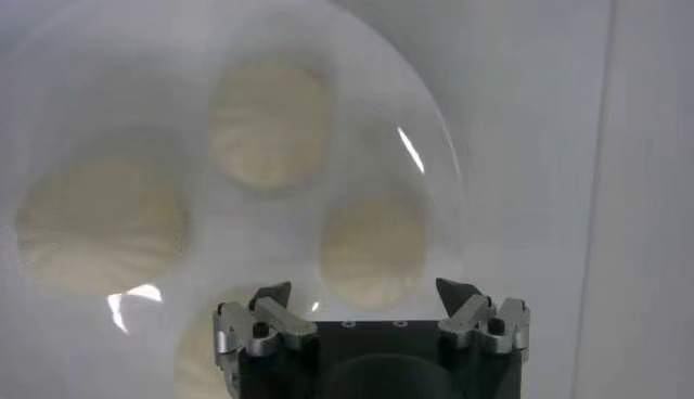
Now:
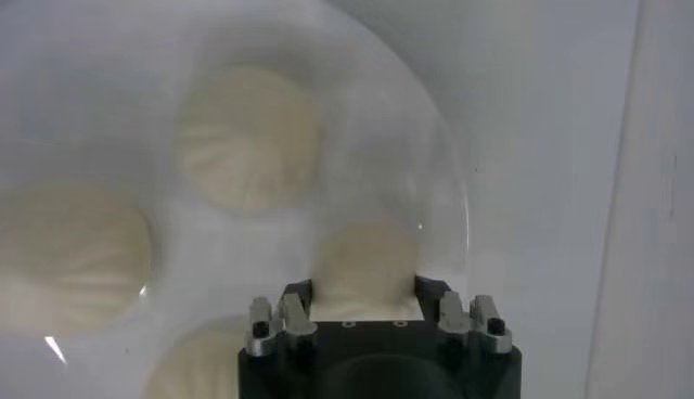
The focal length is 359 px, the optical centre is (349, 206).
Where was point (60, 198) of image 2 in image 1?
[102, 178]
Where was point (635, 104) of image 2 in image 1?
[612, 99]
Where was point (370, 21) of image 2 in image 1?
[373, 24]
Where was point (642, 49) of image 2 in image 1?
[615, 50]
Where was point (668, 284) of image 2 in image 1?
[648, 264]
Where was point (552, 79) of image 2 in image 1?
[536, 76]
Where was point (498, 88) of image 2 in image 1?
[487, 84]
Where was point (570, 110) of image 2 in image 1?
[553, 104]
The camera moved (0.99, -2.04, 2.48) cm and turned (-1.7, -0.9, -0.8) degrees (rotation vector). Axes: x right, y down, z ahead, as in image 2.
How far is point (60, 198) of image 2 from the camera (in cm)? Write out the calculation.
In image 1: (102, 178)
Lens distortion: small
With the camera's turn undone = (102, 178) rotated by (1.7, 0.9, 0.8) degrees = (110, 164)
Parallax in x = 110 − 60 = 50 px
Pixels from centre = 110 − 349 = -239 px
Depth = (focal length × move right − pixels from centre × move ahead) / parallax = (359 × 0.99 − (-239) × 2.48) / 50 = (355.41 − (-592.72)) / 50 = 948.13 / 50 = 19.0 cm
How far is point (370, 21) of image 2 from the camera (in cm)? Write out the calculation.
In image 1: (373, 24)
Lens distortion: small
With the camera's turn undone = (373, 24) rotated by (1.7, 0.9, 0.8) degrees = (382, 11)
Parallax in x = 382 − 370 = 12 px
Pixels from centre = 382 − 349 = 33 px
Depth = (focal length × move right − pixels from centre × move ahead) / parallax = (359 × 0.99 − 33 × 2.48) / 12 = (355.41 − 81.84) / 12 = 273.57 / 12 = 22.8 cm
